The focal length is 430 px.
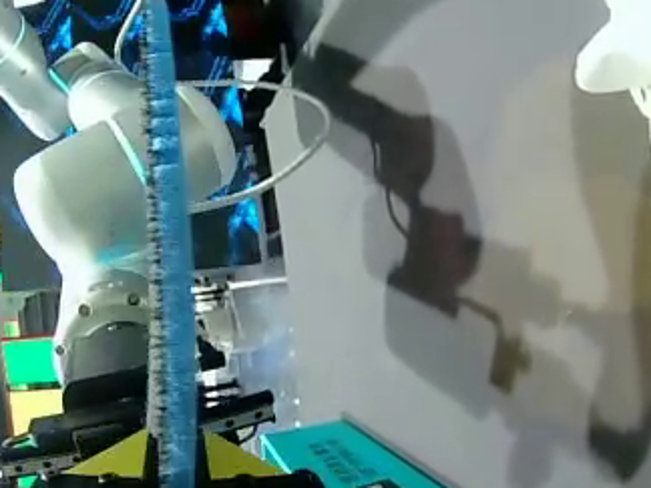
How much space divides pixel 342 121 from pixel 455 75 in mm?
250

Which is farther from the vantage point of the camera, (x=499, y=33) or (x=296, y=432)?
(x=296, y=432)

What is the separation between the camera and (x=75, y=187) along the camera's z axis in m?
0.27

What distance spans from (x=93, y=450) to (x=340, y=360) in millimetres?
543

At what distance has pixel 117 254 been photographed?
11.43 inches

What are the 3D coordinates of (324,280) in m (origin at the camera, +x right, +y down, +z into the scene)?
(-0.001, 0.060, 0.716)

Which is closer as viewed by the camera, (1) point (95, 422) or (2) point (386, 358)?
(1) point (95, 422)

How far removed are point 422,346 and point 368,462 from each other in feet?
0.54

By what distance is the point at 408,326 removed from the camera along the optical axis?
1.580ft

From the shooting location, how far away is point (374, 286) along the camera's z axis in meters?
0.55

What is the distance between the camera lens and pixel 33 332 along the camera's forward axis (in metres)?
5.91

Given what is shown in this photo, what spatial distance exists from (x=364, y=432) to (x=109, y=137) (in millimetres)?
518

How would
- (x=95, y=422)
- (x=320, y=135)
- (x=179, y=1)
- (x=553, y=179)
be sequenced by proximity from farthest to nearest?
(x=179, y=1) > (x=320, y=135) > (x=553, y=179) > (x=95, y=422)

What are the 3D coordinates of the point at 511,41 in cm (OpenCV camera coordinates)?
(15.6, -15.4, 28.3)

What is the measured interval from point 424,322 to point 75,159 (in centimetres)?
37.3

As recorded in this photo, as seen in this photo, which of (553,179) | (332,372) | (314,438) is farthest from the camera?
(332,372)

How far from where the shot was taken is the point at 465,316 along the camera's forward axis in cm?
38.6

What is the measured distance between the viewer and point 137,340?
0.702 ft

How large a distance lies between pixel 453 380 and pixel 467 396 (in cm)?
2.7

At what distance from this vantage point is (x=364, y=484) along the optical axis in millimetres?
423

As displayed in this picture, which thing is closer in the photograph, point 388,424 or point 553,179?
point 553,179

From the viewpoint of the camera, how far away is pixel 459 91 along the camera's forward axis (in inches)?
13.99

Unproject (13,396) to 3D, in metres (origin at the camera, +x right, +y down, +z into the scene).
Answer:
(-5.267, 2.679, 5.550)
